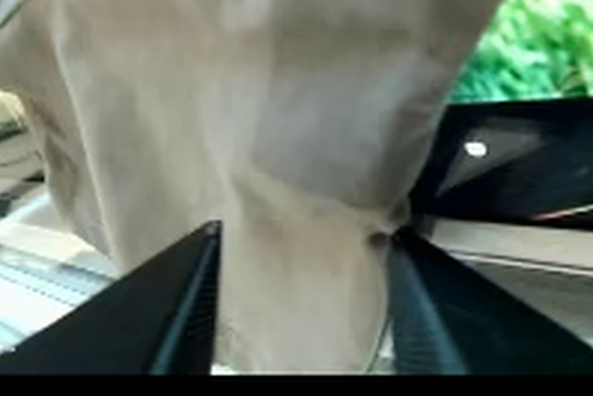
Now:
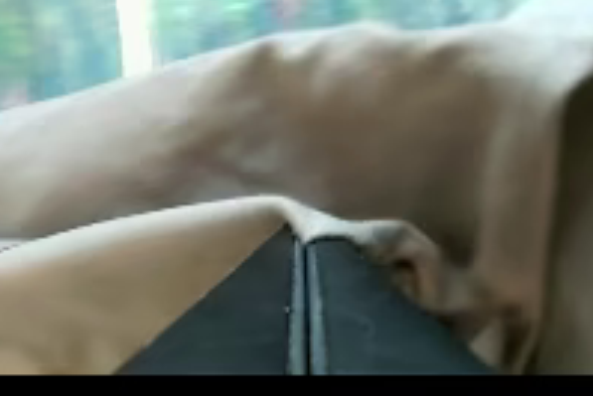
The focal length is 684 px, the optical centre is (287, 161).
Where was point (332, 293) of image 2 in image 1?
on the gripper
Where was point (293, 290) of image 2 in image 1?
on the gripper
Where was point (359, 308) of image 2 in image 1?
on the gripper
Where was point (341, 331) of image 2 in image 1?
on the gripper
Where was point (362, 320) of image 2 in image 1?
on the gripper
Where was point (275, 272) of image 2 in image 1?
on the gripper
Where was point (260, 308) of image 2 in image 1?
on the gripper
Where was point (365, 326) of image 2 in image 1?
on the gripper
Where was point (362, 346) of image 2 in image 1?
on the gripper
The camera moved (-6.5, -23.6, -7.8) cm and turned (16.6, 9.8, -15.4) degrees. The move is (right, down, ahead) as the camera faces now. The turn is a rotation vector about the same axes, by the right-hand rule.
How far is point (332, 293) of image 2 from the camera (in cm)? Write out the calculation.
Match in image 1: it moves with the camera, so can't triangulate
Depth by eye ~ 12.4 cm
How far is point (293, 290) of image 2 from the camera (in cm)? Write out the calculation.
Match in image 1: it moves with the camera, so can't triangulate
Depth by eye ~ 12.5 cm
